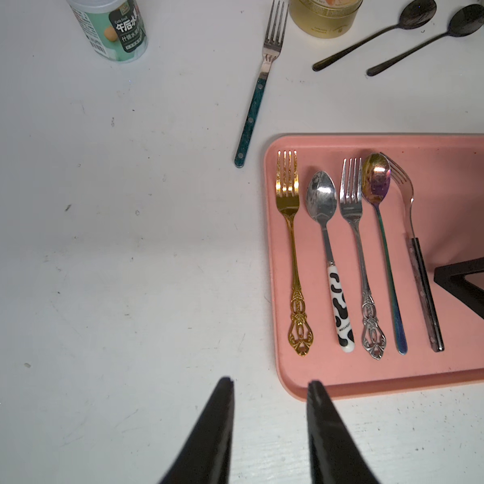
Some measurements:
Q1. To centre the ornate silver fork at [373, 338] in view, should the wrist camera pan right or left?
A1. Right.

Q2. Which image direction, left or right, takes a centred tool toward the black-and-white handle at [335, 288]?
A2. Right.

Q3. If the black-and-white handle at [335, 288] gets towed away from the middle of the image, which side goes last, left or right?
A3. Left.

